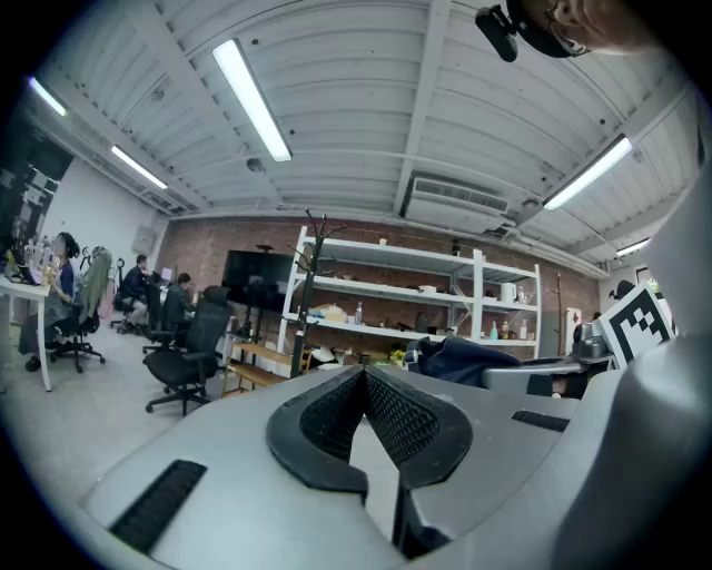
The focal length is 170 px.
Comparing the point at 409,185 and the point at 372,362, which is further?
the point at 409,185

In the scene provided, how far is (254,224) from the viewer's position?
8.476ft

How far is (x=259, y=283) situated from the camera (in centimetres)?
189.2

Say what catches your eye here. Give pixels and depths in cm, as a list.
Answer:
- cap [468, 359]: 17.4 cm

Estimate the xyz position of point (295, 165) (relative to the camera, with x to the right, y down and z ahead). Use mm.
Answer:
(-846, -1580, 1884)

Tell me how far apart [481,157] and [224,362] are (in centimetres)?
425.5

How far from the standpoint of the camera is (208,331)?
1.164 meters

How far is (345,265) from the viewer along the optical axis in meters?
2.343

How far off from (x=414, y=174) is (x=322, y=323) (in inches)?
80.28

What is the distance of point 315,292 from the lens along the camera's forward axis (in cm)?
228.3

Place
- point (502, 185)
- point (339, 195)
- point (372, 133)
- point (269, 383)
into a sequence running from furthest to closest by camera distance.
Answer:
point (339, 195), point (502, 185), point (372, 133), point (269, 383)

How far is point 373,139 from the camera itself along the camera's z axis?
142.8cm

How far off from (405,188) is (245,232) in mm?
2680

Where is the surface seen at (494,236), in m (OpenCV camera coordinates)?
(2.168, -0.763, 2.217)

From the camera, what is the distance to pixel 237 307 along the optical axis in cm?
224.0

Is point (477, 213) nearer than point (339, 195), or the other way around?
point (477, 213)

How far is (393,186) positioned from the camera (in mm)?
2097

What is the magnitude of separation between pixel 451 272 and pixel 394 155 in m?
1.596
